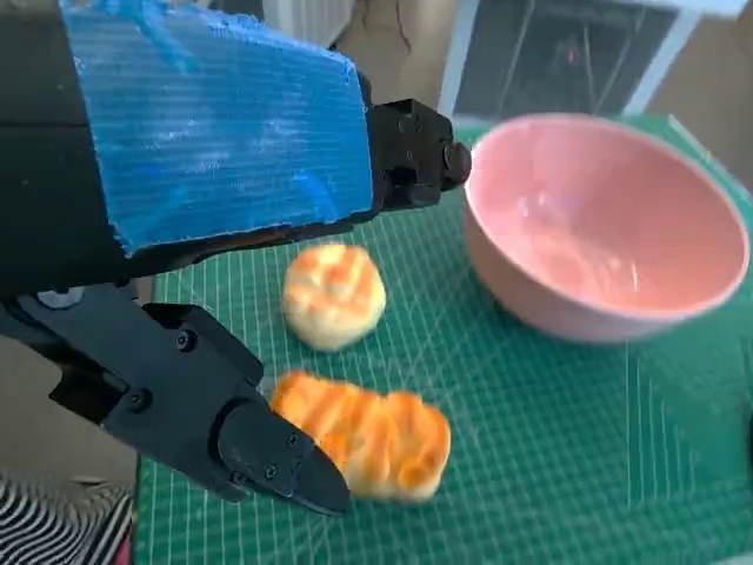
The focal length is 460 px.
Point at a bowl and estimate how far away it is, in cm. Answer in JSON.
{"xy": [606, 241], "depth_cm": 40.2}
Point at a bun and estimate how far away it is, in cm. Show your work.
Location: (335, 294)
Endpoints: (334, 245), (334, 350)
Span in pixels = 350 - 245 = 105 px
Real span ≈ 7.6 cm
Distance = focal length · real span / span in pixels = 460 · 7.6 / 105 = 33.3 cm
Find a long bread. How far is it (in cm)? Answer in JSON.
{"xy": [367, 433], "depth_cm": 26.3}
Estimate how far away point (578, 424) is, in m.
0.318
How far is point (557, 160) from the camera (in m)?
0.399
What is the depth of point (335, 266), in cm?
33.1
